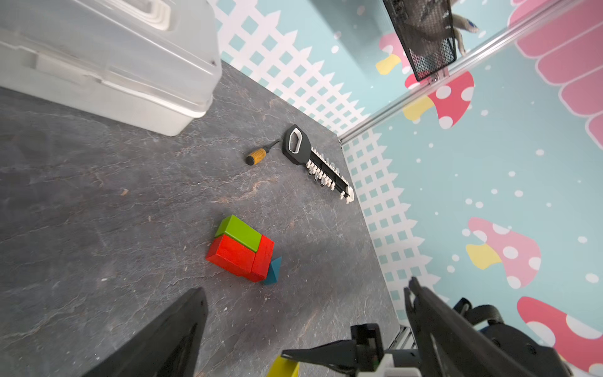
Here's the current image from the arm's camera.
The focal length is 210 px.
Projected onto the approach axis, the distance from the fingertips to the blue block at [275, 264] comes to 19 centimetres.
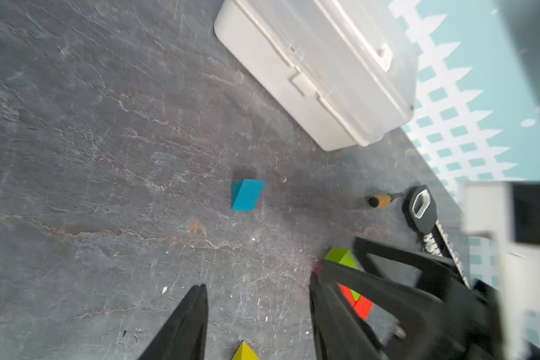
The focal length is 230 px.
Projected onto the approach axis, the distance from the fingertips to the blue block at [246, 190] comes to 16 centimetres.
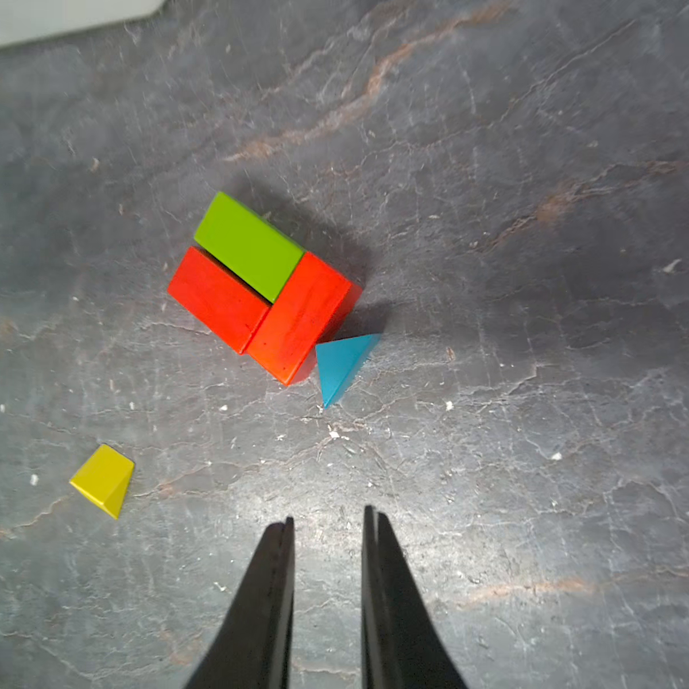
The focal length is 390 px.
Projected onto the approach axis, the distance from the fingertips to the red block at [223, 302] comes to 13 centimetres.
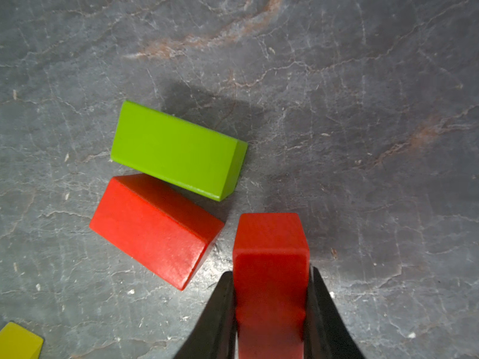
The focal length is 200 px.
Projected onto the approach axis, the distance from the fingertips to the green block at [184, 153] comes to 3 centimetres.
